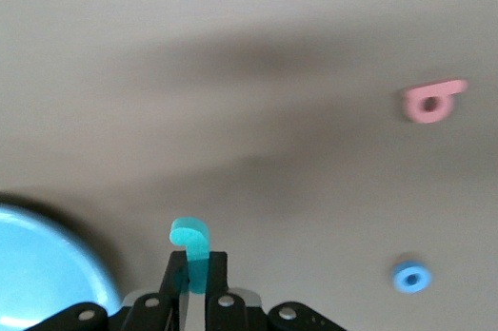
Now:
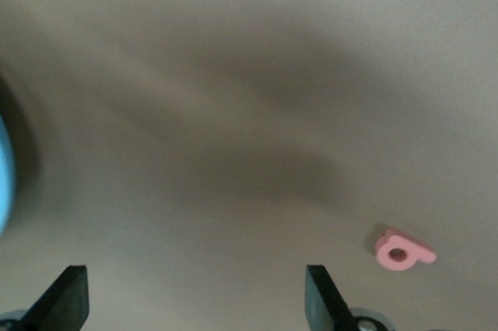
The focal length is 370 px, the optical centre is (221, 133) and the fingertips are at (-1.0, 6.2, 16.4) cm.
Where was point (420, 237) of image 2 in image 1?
[436, 77]
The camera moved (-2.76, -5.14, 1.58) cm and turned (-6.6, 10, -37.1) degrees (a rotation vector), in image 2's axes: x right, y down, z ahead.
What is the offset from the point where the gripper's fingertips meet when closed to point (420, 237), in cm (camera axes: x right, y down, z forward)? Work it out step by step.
Same point in image 1: (436, 77)
Lens distortion: small
Corrected for the turn = (436, 77) rotated by (6.6, -10, 37.1) degrees = (365, 154)
Shift in y = 154 − 237 = -83 px
Pixels from centre = 154 − 133 = 21 px
Depth = (focal length × move down − pixels from centre × move ahead) ÷ shift = (370 × (-5.14) − 21 × 1.58) ÷ (-83) = (-1901.8 − 33.18) ÷ (-83) = -1934.98 ÷ (-83) = 23.3 cm
Right of the camera ≈ 12.7 cm
Down from the camera ≈ 6.6 cm
From the fingertips = (right, down, depth) − fingertips = (12.7, 6.6, 23.3) − (-1.0, 6.2, 16.4) = (13.7, 0.4, 6.9) cm
Is that point where the fingertips would close? no
